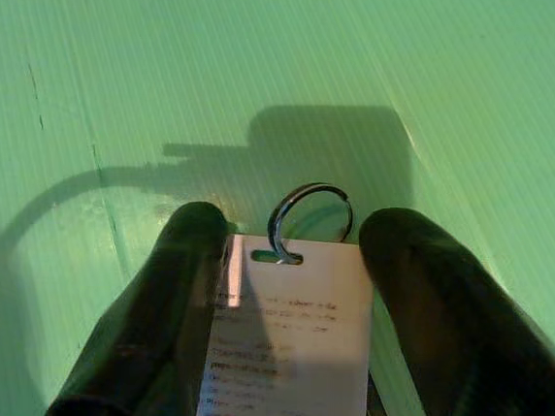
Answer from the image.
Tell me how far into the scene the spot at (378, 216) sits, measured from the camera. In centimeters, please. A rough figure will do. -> Approximately 10 cm.
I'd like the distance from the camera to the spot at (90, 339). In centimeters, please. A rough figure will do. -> 6 cm.
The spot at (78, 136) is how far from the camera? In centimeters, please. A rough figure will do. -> Approximately 12 cm.
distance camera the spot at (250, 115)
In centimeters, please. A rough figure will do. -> Estimated at 12 cm.
